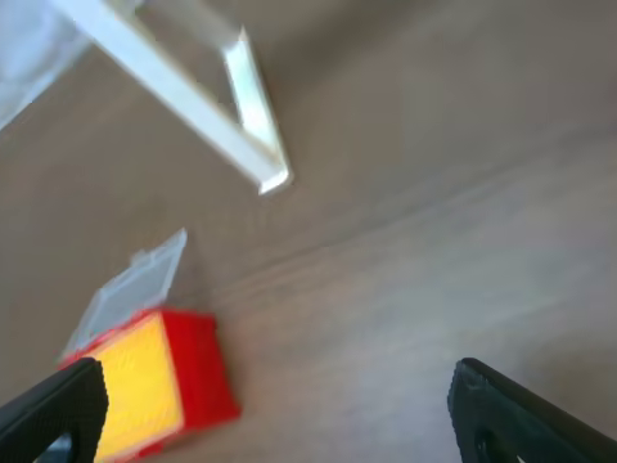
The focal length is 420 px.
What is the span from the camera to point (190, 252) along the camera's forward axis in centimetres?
37.0

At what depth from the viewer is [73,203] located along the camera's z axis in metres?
0.478

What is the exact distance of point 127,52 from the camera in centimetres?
22.4

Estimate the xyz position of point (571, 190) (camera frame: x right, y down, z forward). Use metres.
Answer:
(0.145, -0.022, 0.243)

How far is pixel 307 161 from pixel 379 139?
0.192ft

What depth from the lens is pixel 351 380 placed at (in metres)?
0.276

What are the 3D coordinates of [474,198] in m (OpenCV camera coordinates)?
(0.101, -0.020, 0.266)

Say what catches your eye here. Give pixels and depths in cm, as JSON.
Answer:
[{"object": "box", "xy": [157, 373], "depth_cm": 27.9}]

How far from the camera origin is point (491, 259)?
25.4 centimetres

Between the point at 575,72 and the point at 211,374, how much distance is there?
0.302 metres

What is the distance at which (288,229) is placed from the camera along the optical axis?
32.6 centimetres

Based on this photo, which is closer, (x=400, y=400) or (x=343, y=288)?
(x=400, y=400)

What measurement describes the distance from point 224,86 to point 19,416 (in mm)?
372

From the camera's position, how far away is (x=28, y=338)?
463 millimetres

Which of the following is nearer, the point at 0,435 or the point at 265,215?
the point at 0,435

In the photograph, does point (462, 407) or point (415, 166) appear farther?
point (415, 166)

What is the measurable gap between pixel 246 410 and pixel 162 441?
0.205 feet

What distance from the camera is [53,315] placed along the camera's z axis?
449mm
